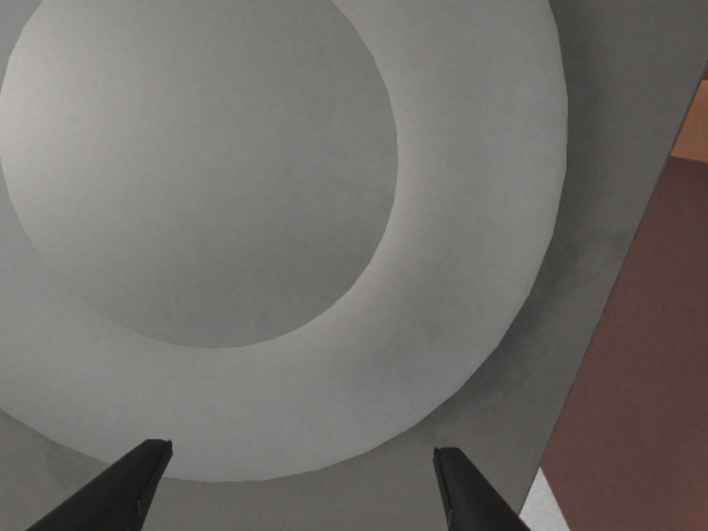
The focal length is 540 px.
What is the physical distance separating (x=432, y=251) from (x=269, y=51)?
0.083m

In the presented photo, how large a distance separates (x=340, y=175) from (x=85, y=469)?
0.536ft

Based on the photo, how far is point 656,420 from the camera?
28.03 inches

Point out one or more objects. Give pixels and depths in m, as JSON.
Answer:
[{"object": "plate", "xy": [212, 167], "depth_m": 0.181}]

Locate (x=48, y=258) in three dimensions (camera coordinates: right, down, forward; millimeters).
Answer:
(-111, -2, 192)

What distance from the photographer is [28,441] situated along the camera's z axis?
22.0 cm

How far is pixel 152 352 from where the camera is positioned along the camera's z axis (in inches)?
7.88

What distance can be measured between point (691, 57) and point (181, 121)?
16.3cm

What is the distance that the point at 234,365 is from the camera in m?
0.200

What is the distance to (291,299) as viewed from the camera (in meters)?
0.194

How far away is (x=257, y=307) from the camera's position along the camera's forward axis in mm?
195

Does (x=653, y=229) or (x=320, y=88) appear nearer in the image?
(x=320, y=88)

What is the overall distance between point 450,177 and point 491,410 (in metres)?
0.094

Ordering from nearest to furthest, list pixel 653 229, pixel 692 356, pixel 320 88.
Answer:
pixel 320 88, pixel 692 356, pixel 653 229

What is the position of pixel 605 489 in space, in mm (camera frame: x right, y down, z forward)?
(356, 319, 783)

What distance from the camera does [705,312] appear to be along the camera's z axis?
0.671m

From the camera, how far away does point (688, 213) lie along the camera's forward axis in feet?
2.465
